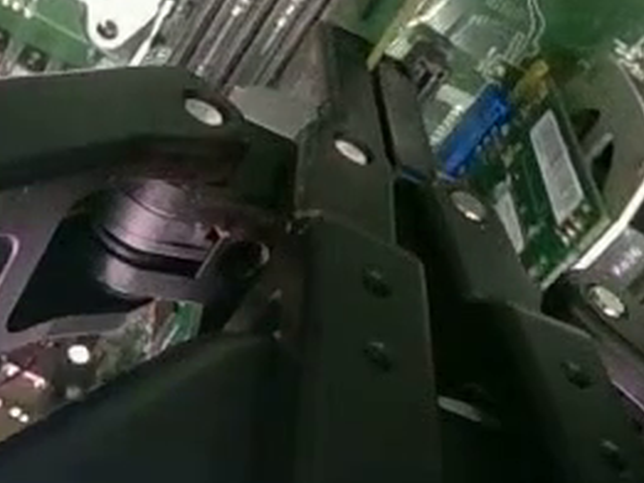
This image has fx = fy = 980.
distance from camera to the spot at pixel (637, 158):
171 mm
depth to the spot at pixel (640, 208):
168 mm
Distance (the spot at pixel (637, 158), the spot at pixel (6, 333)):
116 mm
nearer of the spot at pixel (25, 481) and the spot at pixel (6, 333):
the spot at pixel (25, 481)
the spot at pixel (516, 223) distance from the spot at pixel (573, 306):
74 mm
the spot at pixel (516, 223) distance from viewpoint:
192 mm
